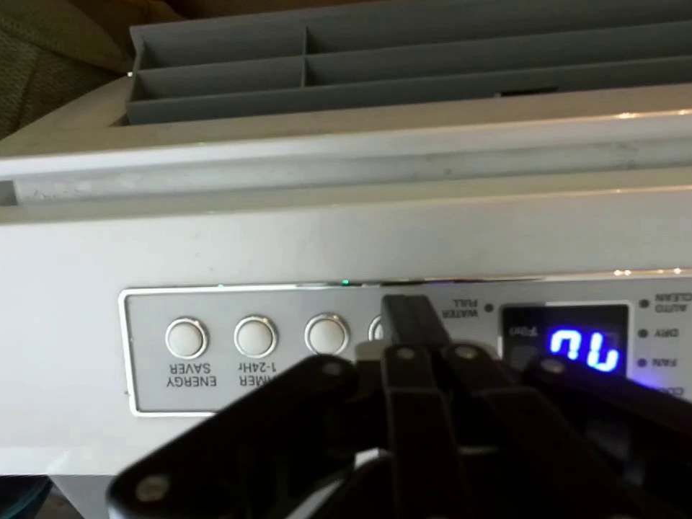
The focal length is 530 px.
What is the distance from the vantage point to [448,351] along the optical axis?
0.429 feet

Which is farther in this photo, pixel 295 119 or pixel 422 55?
pixel 422 55

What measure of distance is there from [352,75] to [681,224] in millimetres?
138

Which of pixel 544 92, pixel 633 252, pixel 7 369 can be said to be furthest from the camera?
pixel 544 92

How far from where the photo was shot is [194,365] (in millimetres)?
191

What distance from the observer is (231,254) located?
185 mm

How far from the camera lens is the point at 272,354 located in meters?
0.189

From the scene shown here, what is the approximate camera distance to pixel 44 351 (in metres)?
0.195

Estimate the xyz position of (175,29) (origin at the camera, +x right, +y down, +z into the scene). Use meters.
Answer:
(-0.079, -0.106, 0.241)

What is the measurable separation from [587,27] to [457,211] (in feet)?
0.391

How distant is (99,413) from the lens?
0.197 metres

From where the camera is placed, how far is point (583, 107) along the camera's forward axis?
18.9cm

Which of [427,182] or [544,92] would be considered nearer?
[427,182]

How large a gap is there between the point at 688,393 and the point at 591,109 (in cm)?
10.0

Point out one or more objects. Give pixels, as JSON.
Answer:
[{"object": "display", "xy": [584, 349]}]

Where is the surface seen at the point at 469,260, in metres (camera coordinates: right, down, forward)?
(0.041, 0.000, 0.180)

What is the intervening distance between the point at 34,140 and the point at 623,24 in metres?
0.252

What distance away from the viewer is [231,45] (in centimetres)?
24.2
